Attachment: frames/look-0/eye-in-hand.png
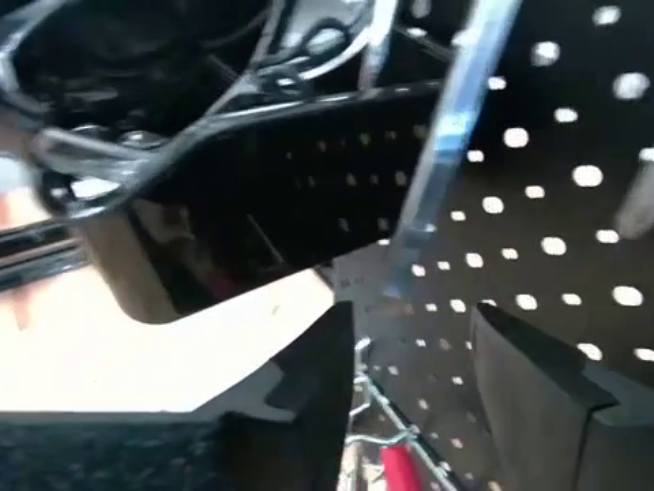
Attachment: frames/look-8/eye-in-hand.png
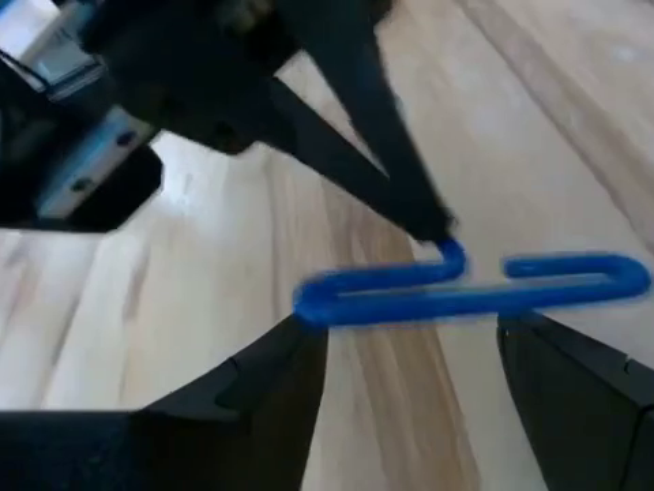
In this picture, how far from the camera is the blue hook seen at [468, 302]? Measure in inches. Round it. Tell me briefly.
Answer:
3 inches or so.
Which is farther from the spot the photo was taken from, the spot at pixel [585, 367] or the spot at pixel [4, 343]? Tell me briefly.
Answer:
Probably the spot at pixel [4, 343].
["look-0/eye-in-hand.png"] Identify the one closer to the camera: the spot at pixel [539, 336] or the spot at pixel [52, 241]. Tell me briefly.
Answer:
The spot at pixel [539, 336] is closer.
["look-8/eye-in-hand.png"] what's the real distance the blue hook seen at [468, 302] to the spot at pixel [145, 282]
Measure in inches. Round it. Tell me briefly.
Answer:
Close to 7 inches.
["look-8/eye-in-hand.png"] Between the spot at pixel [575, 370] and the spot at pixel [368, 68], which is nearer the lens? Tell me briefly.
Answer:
It looks like the spot at pixel [575, 370] is nearer.
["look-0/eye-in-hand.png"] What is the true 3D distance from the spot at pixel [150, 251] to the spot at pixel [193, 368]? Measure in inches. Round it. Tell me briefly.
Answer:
About 12 inches.
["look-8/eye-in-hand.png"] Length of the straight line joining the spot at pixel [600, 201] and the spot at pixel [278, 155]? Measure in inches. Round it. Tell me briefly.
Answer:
~6 inches
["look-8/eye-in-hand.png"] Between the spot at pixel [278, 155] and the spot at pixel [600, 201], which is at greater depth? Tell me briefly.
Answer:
The spot at pixel [278, 155], by depth.
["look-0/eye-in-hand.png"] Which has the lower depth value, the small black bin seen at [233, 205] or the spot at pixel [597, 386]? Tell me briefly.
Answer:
The spot at pixel [597, 386] is nearer.
